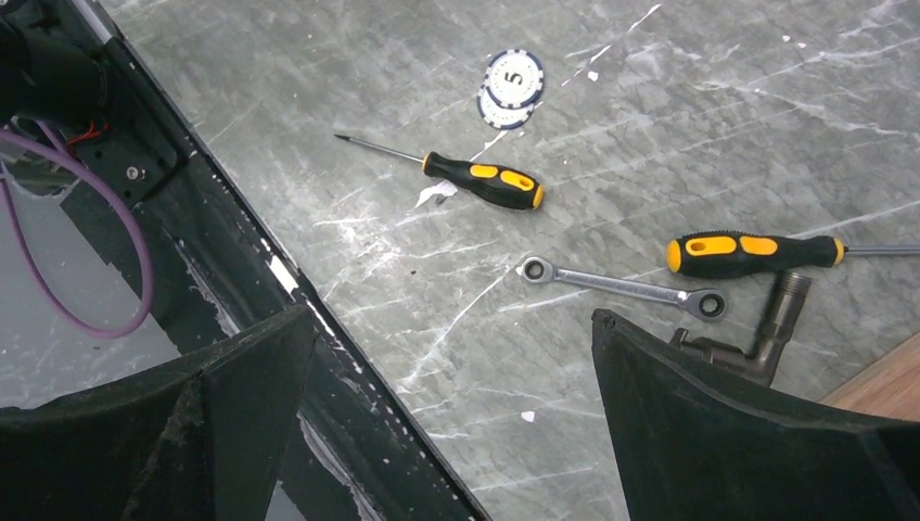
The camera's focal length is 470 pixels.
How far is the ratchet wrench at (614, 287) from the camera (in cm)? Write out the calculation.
Physical span ≈ 14.1 cm
Endpoints: (516, 270), (724, 307)
Span in pixels = sqrt((724 - 516)^2 + (307 - 270)^2) = 211 px
Depth = focal length * physical span / span in pixels = 470 * 14.1 / 211 = 31.4 cm
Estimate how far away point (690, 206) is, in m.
0.316
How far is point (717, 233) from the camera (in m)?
0.295
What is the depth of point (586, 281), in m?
0.328
